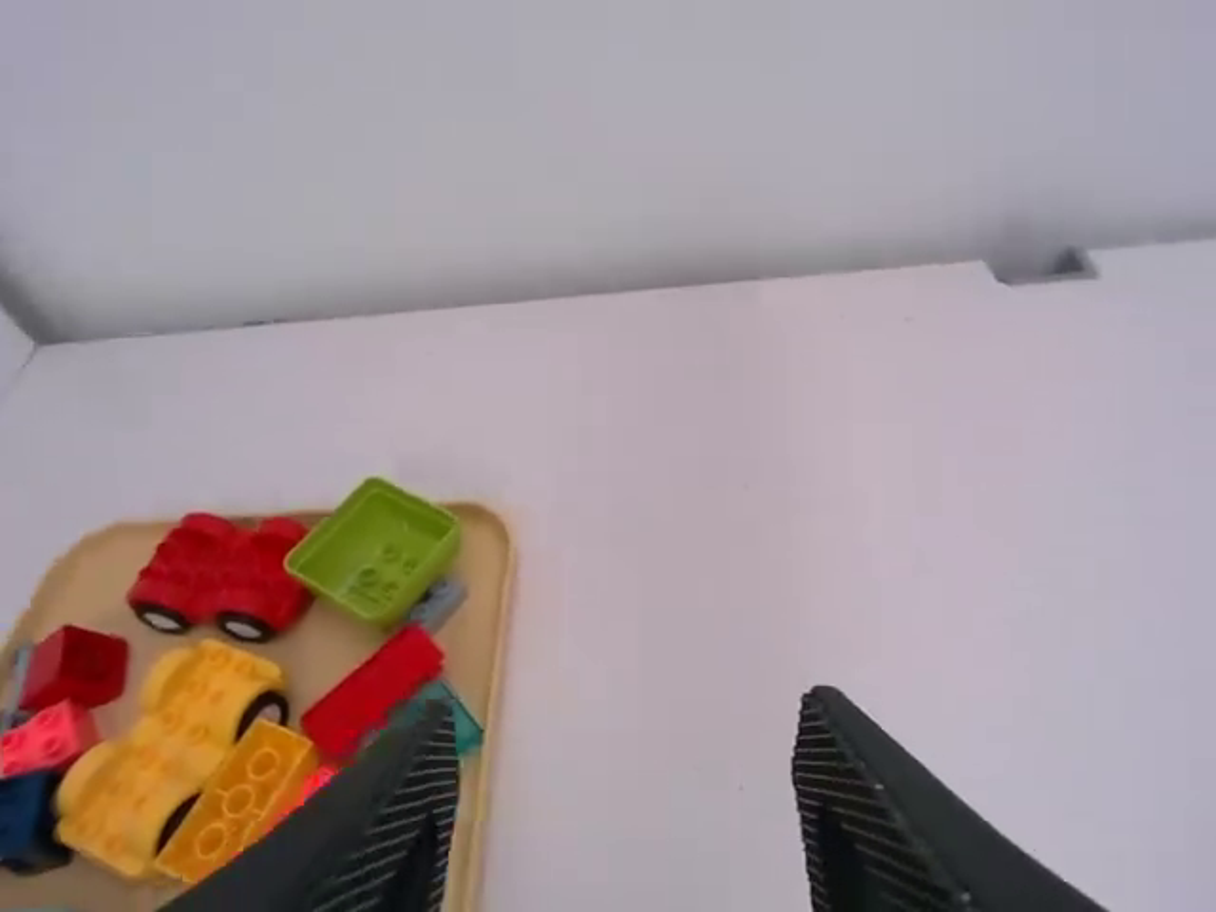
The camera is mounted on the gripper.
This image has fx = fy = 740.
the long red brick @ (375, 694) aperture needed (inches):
0.9
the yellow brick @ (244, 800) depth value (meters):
0.307
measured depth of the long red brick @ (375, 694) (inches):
12.7
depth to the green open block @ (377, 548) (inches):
14.7
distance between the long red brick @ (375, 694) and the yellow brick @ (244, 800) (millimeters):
66
